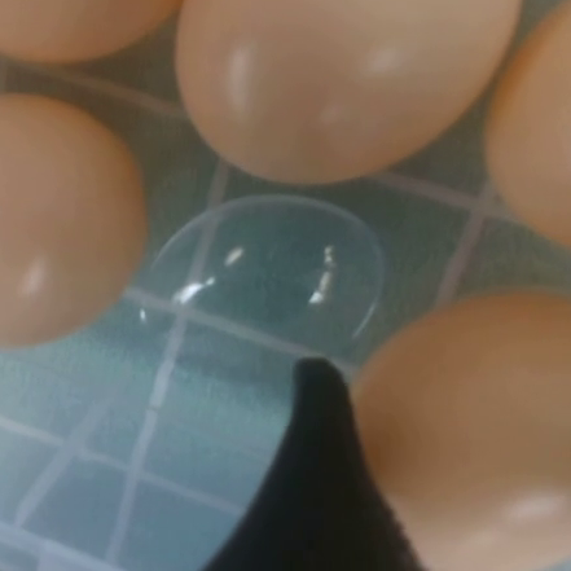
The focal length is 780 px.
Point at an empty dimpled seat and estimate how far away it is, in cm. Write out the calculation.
Position in the image: (264, 267)
Edges: (165, 243), (381, 295)
Span in the image = sqrt((381 - 165)**2 + (295 - 243)**2) = 222 px
True span ~ 4.4 cm
Depth = focal length * true span / span in the image = 780 * 4.4 / 222 = 15.5 cm
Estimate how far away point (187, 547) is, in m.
0.179
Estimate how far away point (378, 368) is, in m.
0.130
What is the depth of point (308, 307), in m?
0.155
